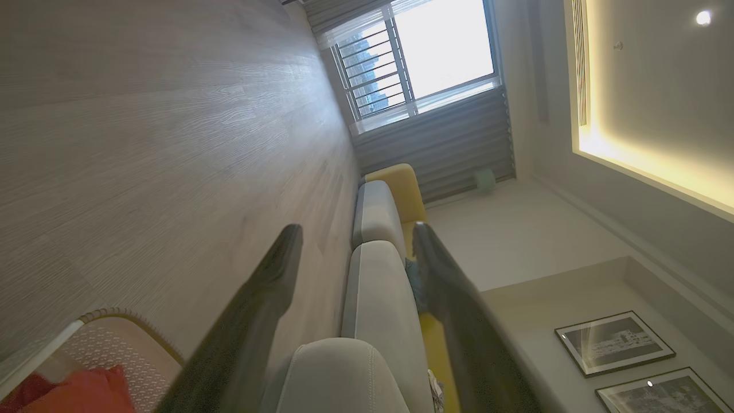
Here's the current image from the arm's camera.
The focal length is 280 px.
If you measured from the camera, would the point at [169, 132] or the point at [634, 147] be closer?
the point at [169, 132]
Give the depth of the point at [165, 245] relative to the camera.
about 60.2 centimeters
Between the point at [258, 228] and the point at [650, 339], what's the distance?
about 282.6 centimeters
